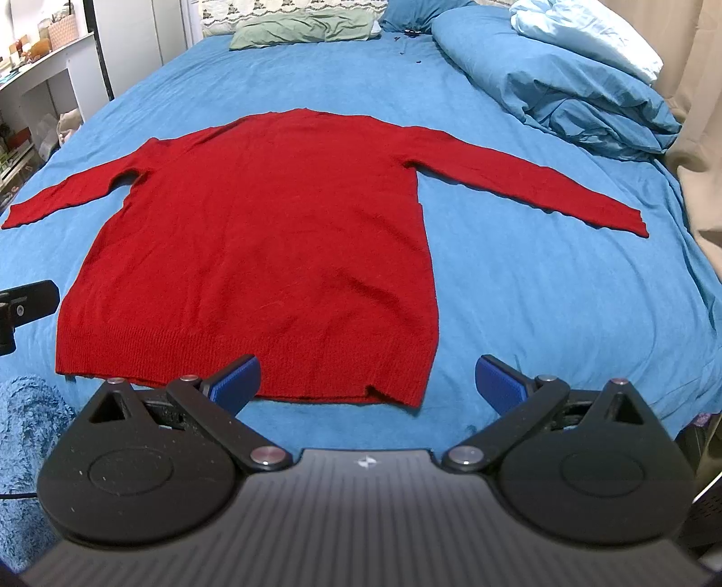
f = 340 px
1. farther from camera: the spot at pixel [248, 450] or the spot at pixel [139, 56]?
the spot at pixel [139, 56]
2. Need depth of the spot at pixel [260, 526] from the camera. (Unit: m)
0.040 metres
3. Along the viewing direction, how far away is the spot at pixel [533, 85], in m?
0.542 metres
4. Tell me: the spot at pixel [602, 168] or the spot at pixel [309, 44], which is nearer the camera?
the spot at pixel [602, 168]
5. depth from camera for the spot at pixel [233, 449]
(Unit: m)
0.059 metres
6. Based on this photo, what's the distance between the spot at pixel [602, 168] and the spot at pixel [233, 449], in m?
0.754 metres
